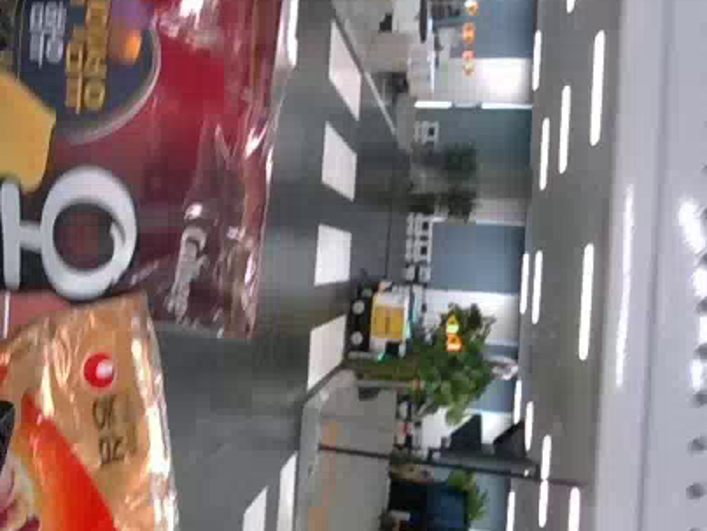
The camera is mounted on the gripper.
Q: Depth reading at point (625, 209), in cm?
A: About 23.8 cm
Q: Report the depth value at point (74, 134). Use cm.
A: About 23.0 cm
Q: what is distance of point (244, 18) to the camera
Use cm.
A: About 25.4 cm
Q: What depth does the camera see point (56, 106) at, in cm?
A: About 22.6 cm
Q: Please report the distance between the lens and point (77, 512). Use cm.
A: About 24.7 cm
Q: What's the depth to point (665, 276), in cm?
A: About 23.6 cm
Q: How far away from the viewer does point (690, 198) sit, in cm?
A: About 23.6 cm
